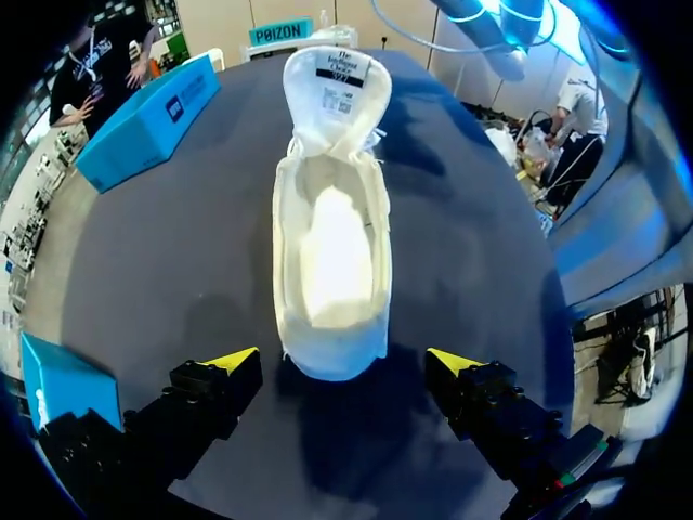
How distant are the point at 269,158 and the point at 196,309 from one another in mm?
229

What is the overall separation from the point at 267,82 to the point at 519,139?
2104 millimetres

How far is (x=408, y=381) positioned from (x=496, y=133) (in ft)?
6.147

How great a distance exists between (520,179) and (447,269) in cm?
184.4

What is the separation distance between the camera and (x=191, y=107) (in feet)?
1.165

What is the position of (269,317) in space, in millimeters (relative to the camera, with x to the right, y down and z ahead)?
(-73, 51, 210)

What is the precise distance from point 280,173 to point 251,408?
211mm

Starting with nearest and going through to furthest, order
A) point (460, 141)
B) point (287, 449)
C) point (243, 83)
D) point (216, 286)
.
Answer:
point (287, 449) < point (216, 286) < point (460, 141) < point (243, 83)

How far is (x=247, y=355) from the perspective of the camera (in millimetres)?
89

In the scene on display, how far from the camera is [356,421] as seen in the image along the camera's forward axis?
17.1 centimetres

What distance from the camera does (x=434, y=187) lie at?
0.273m

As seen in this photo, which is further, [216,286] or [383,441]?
[216,286]

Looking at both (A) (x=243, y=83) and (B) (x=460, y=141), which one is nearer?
(B) (x=460, y=141)

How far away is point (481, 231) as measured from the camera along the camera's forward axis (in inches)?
9.73

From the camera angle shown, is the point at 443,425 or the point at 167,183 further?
the point at 167,183

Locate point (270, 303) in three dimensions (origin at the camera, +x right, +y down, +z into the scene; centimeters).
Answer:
(-7.3, 3.8, 21.5)

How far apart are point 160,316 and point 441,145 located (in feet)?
1.544

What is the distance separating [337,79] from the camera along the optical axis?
0.398 ft

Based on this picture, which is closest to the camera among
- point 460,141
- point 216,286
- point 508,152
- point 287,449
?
point 287,449

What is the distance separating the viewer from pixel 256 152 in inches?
12.09

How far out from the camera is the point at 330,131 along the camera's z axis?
0.160 meters

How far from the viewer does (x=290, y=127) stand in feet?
1.092

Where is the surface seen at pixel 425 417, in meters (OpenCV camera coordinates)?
(0.075, 0.142, 0.170)
